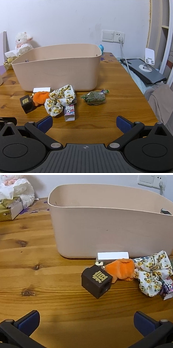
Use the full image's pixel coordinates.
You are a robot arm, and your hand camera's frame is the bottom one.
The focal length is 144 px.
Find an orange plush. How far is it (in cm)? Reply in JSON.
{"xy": [120, 269], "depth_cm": 23.5}
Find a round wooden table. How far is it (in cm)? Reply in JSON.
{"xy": [10, 277], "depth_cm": 25.5}
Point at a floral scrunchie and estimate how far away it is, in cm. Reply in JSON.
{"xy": [154, 271], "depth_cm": 22.6}
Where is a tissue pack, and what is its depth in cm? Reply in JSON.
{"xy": [2, 210], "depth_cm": 40.2}
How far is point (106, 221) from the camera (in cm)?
21.7
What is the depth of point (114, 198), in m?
0.368
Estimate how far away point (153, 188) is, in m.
0.602
